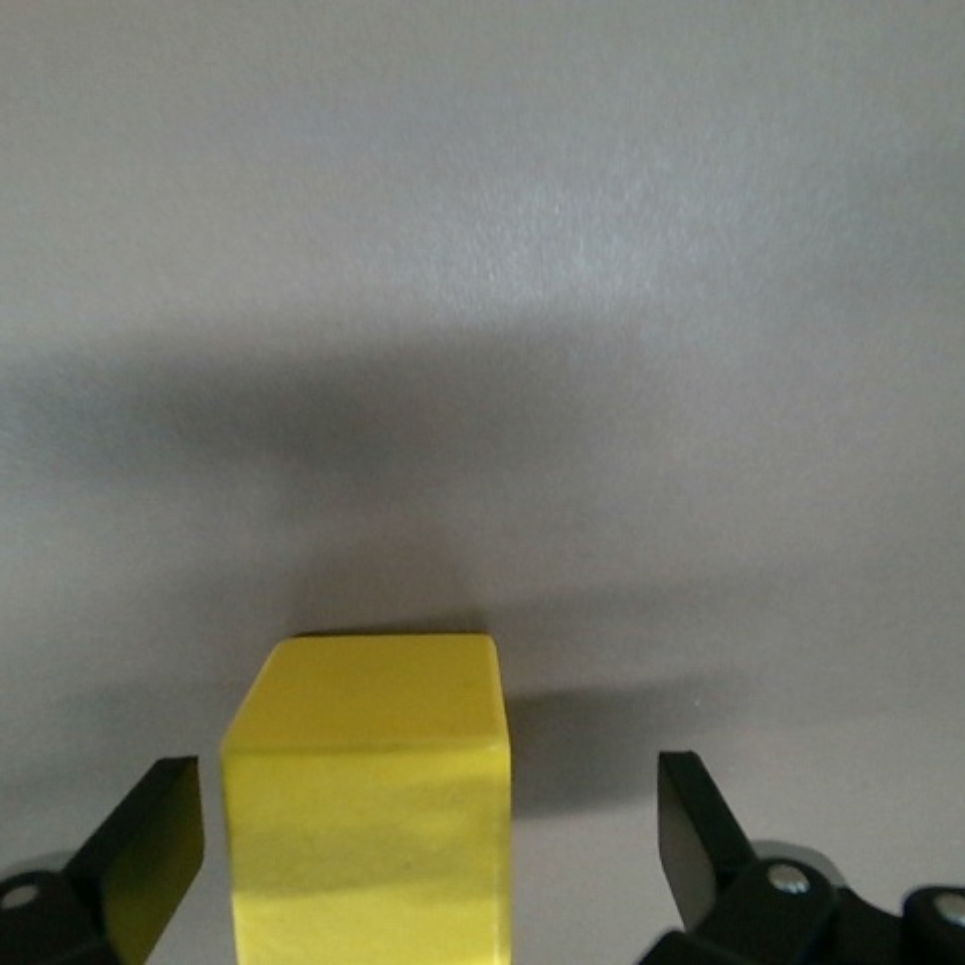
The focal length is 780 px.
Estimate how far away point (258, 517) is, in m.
0.169
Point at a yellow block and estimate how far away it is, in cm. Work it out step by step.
Location: (366, 768)
Edges: (226, 800), (509, 800)
Span in pixels = 509 - 226 = 283 px
Physical span ~ 4.8 cm
Distance = focal length * physical span / span in pixels = 780 * 4.8 / 283 = 13.2 cm
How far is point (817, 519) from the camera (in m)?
0.174
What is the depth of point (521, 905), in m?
0.190
